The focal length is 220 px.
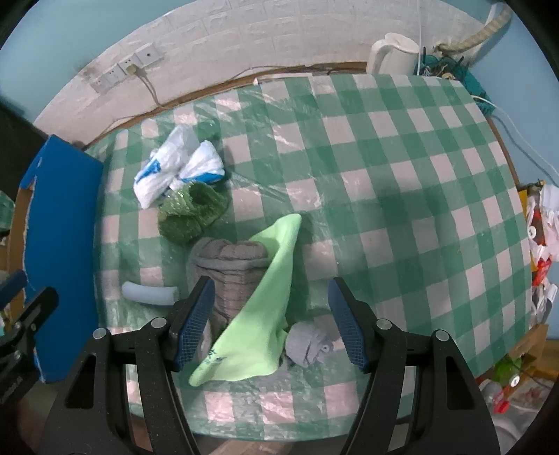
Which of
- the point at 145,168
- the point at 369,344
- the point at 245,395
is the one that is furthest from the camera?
the point at 145,168

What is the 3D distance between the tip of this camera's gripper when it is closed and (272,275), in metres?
0.02

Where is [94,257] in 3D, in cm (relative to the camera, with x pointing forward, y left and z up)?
(21.8, 23.8, -4.1)

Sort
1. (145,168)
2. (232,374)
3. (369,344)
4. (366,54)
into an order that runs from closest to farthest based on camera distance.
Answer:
(369,344) → (232,374) → (145,168) → (366,54)

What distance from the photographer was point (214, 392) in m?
0.17

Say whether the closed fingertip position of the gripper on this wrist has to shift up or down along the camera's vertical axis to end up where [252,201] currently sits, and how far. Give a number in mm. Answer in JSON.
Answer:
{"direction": "up", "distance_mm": 63}

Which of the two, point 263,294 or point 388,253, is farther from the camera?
point 388,253

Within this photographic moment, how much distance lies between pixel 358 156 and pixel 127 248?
0.929 feet

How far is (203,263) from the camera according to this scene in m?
0.15

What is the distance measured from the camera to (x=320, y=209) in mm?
207

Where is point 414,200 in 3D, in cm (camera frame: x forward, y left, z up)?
(19.2, -15.4, 2.8)

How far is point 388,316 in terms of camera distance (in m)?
0.17

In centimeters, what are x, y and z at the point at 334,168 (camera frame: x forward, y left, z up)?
(21.3, -6.7, 6.0)

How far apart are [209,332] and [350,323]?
0.10m

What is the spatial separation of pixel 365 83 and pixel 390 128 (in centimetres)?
6.8

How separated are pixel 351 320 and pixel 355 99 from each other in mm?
244

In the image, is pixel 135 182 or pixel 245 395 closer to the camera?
pixel 245 395

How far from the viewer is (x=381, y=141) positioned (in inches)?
8.24

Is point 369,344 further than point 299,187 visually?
No

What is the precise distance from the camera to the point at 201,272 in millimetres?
144

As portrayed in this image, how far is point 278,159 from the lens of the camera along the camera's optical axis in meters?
0.22

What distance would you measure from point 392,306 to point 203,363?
171 millimetres

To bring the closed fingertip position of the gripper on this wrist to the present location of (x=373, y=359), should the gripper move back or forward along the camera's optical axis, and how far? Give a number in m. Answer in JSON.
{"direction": "back", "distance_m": 0.069}

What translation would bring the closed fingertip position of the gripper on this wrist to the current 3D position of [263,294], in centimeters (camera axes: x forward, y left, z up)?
(1.2, 0.5, -0.9)

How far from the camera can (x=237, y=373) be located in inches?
5.47

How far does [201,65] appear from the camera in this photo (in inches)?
23.62

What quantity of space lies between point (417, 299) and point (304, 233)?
0.14 m
